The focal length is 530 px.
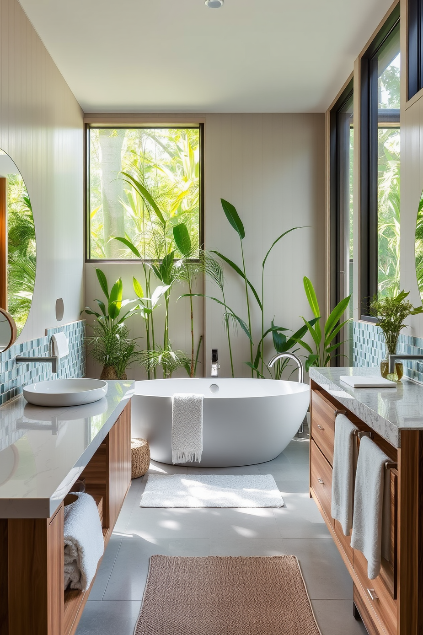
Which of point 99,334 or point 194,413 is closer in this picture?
point 194,413

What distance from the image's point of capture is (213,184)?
4725mm

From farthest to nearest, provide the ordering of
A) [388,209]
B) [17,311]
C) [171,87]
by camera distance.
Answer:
1. [171,87]
2. [388,209]
3. [17,311]

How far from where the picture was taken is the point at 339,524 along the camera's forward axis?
2.26 m

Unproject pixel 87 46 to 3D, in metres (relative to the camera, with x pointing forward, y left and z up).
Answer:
(3.38, 0.79, 1.72)

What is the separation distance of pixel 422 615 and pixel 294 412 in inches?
89.2

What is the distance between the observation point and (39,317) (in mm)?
3181

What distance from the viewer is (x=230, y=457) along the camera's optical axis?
12.2 feet

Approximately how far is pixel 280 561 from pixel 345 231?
9.04ft

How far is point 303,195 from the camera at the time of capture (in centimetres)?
475

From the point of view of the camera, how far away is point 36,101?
10.4 ft

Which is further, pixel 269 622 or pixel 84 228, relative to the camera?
pixel 84 228

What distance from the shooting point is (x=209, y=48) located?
3.42 m

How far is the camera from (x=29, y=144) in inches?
117

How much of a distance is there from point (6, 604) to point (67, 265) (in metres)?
3.10

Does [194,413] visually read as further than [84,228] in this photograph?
No

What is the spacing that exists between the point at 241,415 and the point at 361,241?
1438 mm

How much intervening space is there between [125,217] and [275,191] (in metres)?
1.36

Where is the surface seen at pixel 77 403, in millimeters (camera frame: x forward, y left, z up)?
(2197, 552, -353)

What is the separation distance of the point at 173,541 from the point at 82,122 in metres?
3.54

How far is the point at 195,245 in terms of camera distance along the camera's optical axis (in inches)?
189

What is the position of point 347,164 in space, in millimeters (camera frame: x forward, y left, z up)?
(4295, -1097, 1232)

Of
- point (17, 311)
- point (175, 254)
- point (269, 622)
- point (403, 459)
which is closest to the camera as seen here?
point (403, 459)
